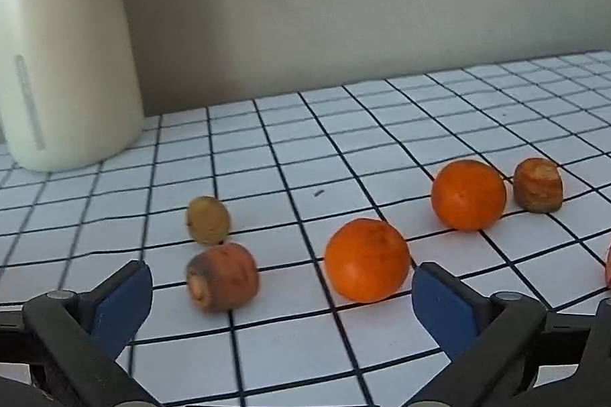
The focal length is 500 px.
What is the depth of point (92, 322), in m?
0.101
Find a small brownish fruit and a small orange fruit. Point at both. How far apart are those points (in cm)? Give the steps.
Small brownish fruit: at (538, 183), depth ≈ 27.3 cm
Small orange fruit: at (367, 255), depth ≈ 21.8 cm
Difference in the image plane ≈ 11.8 cm
Depth difference = 27.3 − 21.8 = 5.5 cm
Straight-line distance = √(difference in the image plane² + depth difference²) = √(11.8² + 5.5²) = 13.0 cm
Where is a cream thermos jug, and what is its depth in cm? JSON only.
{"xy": [49, 1], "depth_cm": 35.8}
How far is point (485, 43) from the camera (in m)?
0.583
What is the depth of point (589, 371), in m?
0.064
